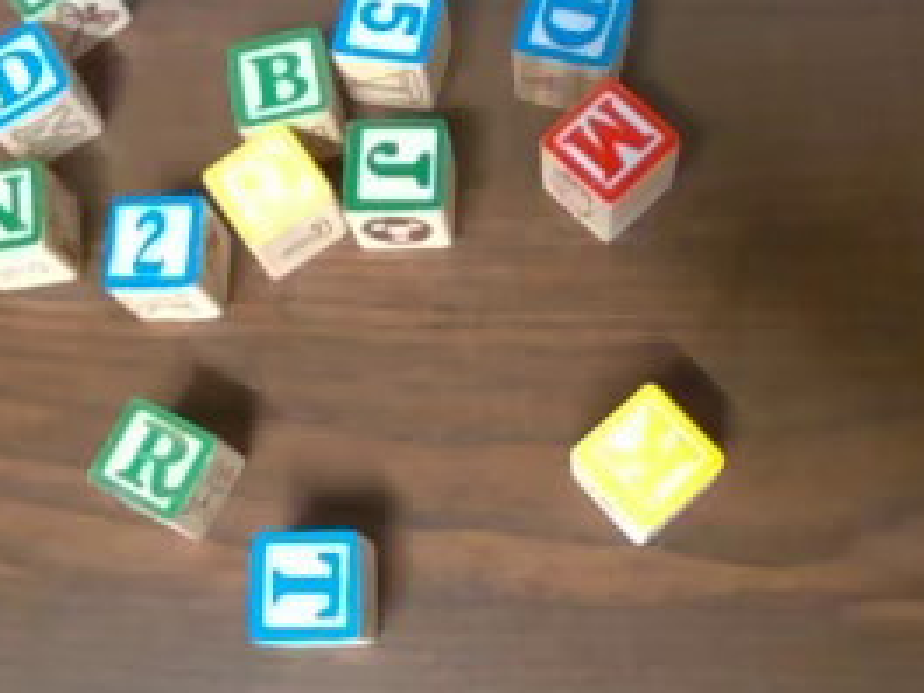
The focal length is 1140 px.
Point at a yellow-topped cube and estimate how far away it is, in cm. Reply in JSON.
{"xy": [267, 187], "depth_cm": 34.2}
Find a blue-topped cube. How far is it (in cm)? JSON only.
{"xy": [316, 607], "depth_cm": 30.8}
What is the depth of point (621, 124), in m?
0.33
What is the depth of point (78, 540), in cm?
35.5
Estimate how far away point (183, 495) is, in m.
0.32
